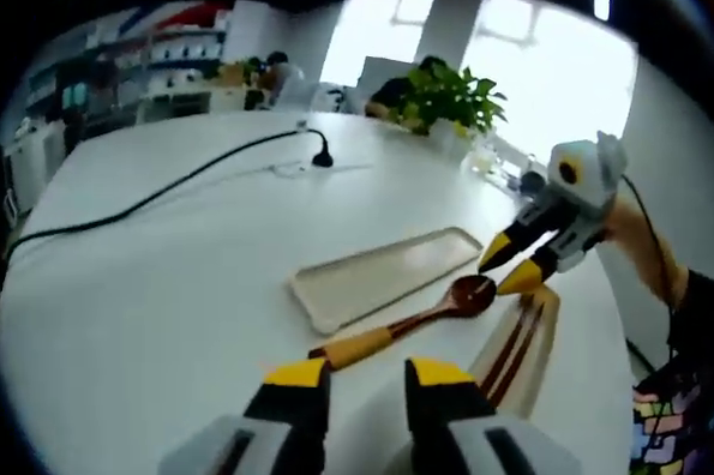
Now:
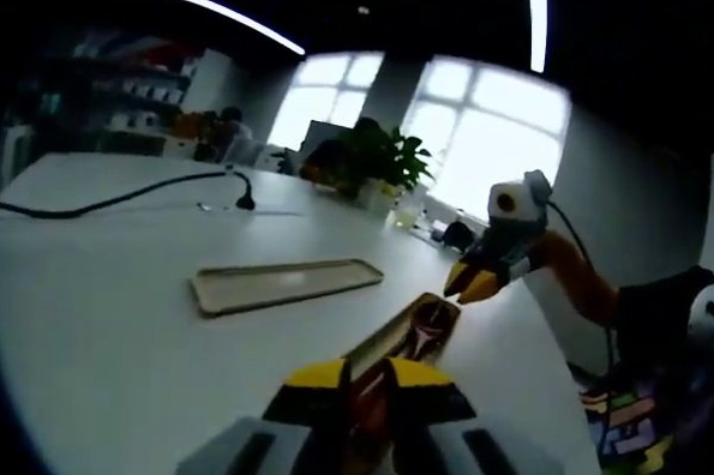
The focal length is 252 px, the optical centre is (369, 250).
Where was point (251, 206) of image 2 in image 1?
[329, 163]
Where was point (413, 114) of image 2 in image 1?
[474, 49]
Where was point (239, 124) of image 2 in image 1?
[288, 66]
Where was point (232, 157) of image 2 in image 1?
[286, 99]
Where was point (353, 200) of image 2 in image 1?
[425, 140]
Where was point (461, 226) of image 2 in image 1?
[537, 177]
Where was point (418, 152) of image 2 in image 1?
[492, 95]
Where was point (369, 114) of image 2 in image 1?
[429, 50]
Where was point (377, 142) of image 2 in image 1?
[448, 82]
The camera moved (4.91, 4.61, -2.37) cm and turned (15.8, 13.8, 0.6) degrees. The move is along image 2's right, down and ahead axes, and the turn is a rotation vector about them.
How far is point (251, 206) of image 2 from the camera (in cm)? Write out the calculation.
Match in image 1: (329, 163)
Lens distortion: too large to triangulate
Estimated depth ≈ 42.1 cm
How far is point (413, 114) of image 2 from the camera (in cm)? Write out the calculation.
Match in image 1: (474, 49)
Lens distortion: too large to triangulate
Estimated depth ≈ 254.7 cm
